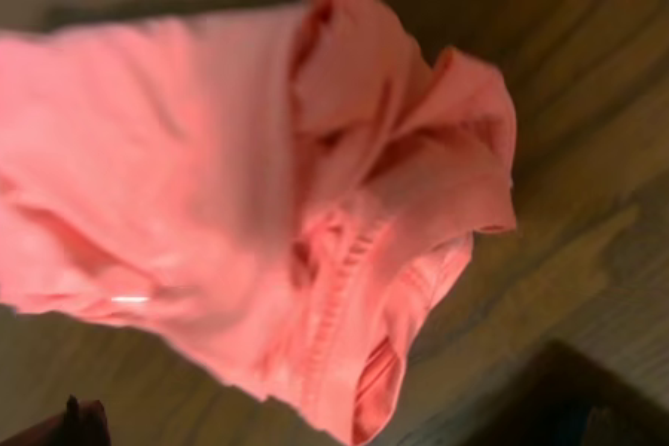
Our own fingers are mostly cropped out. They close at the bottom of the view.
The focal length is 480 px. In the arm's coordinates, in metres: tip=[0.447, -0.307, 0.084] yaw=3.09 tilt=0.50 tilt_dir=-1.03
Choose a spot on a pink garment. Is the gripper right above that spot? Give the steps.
Pink garment: at (249, 180)
Spot straight below the gripper: (410, 361)
Gap right in the picture: about -0.048 m
Gap up in the picture: about 0.062 m
Picture right, in the arm's axes = (cos(yaw), sin(yaw)) = (cos(3.09), sin(3.09)) = (-0.999, 0.052)
Picture up, in the arm's axes = (-sin(yaw), cos(yaw)) = (-0.052, -0.999)
Move = gap right * picture right + gap up * picture up = -0.048 * (-0.999, 0.052) + 0.062 * (-0.052, -0.999) = (0.045, -0.064) m
New position = tip + move = (0.447, -0.307) + (0.045, -0.064) = (0.492, -0.371) m
Length of the move = sqrt(0.045^2 + (-0.064)^2) = 0.078 m
Lined up (within 0.02 m)? 0.078 >= 0.02, so no
